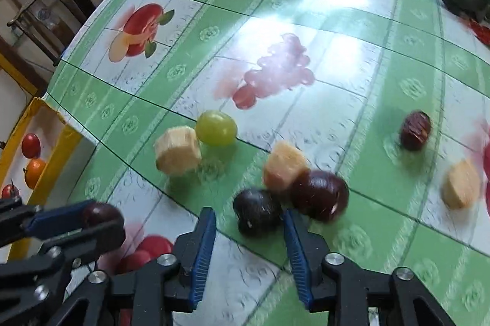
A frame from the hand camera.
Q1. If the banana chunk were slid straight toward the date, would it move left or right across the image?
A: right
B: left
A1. A

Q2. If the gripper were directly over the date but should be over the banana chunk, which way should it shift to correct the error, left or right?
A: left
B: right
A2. A

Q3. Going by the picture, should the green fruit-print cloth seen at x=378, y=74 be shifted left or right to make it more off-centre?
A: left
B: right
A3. B

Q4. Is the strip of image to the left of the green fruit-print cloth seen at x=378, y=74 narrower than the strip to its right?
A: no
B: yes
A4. A

